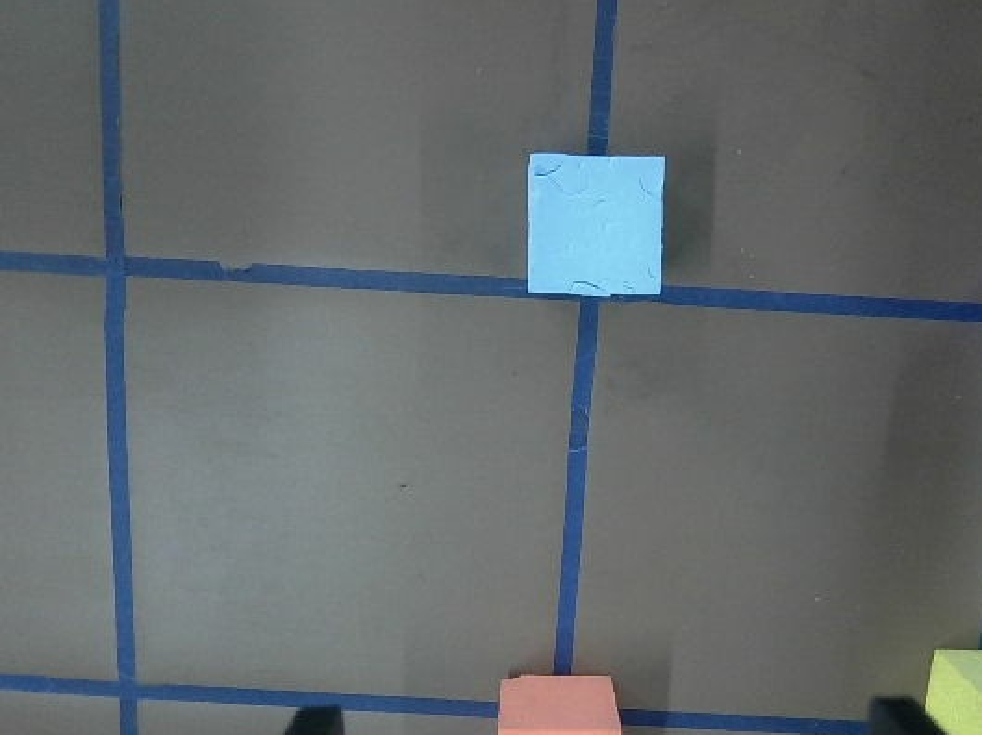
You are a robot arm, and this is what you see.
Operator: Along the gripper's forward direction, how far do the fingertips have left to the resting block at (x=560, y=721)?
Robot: 10.3 in.
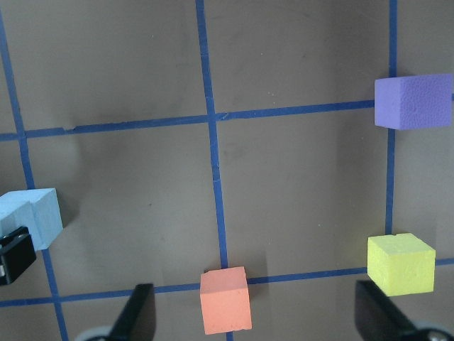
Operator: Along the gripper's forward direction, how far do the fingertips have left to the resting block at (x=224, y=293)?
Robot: 9.5 in.
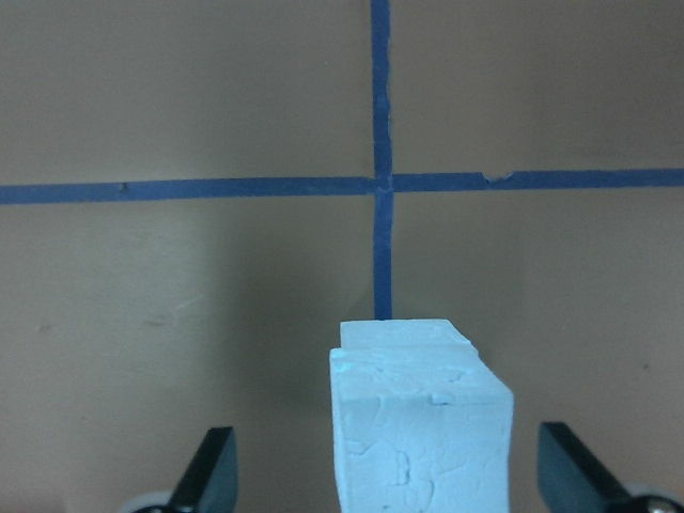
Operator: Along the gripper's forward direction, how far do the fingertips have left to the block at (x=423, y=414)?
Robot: 0.6 in.
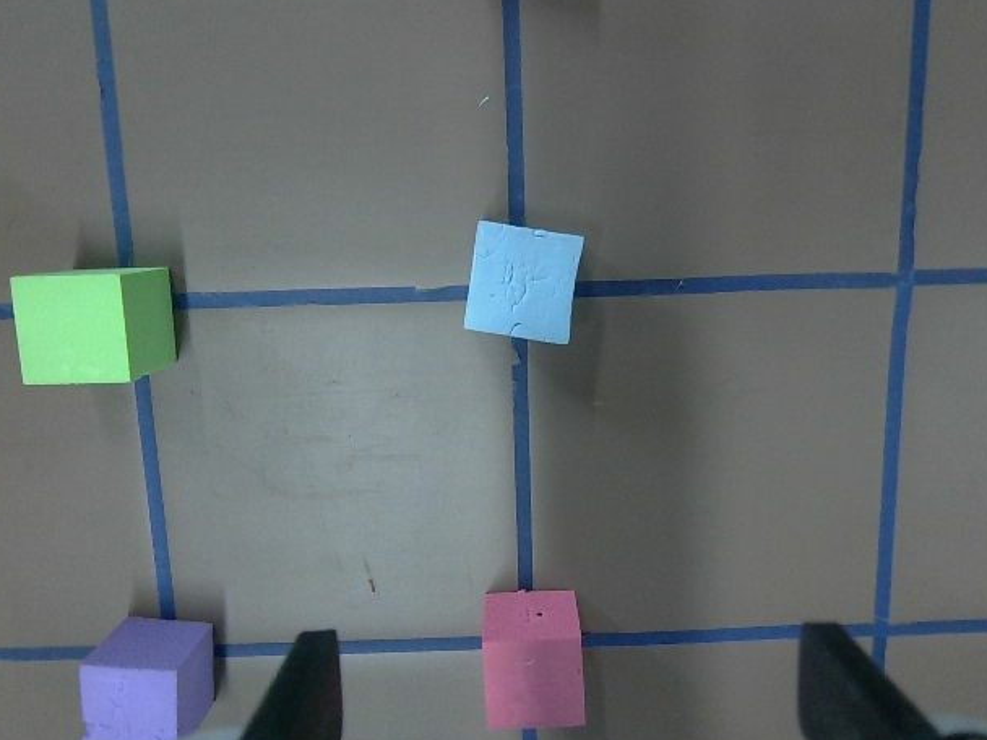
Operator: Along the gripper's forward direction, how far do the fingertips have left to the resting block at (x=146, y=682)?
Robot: 11.1 in.
